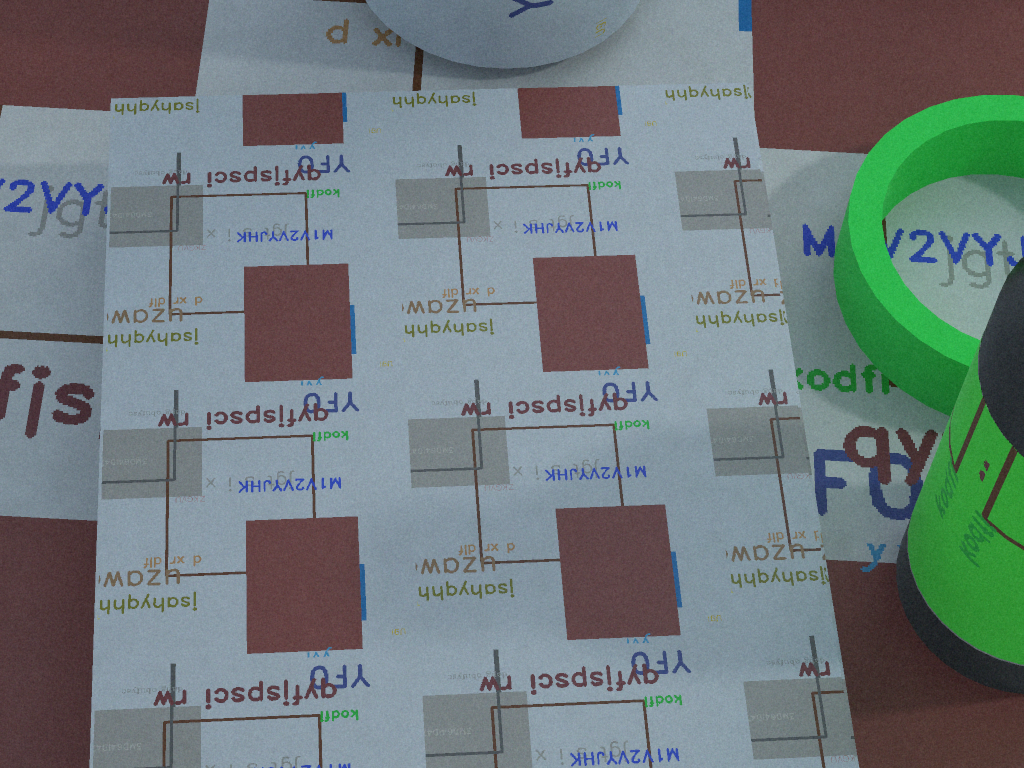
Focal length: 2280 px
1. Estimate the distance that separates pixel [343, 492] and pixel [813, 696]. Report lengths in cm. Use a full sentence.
The distance separating pixel [343, 492] and pixel [813, 696] is roughly 11.9 centimetres.
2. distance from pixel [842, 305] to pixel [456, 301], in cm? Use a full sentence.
distance from pixel [842, 305] to pixel [456, 301] is roughly 11.1 centimetres
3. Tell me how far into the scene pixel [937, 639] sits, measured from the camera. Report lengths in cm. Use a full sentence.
Pixel [937, 639] sits 55.3 centimetres from the camera.
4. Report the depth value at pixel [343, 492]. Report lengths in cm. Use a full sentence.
From the viewpoint of this photo, pixel [343, 492] is 53.8 centimetres away.
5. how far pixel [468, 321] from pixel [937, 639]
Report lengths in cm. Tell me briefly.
Straight-line distance, pixel [468, 321] to pixel [937, 639]: 13.9 centimetres.
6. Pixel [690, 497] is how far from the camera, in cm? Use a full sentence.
In camera coordinates, pixel [690, 497] has a depth of 54.2 centimetres.
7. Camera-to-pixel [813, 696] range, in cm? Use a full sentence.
Pixel [813, 696] is at a depth of 51.5 centimetres.
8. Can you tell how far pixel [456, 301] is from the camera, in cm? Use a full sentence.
The distance from the camera to pixel [456, 301] is 56.9 centimetres.
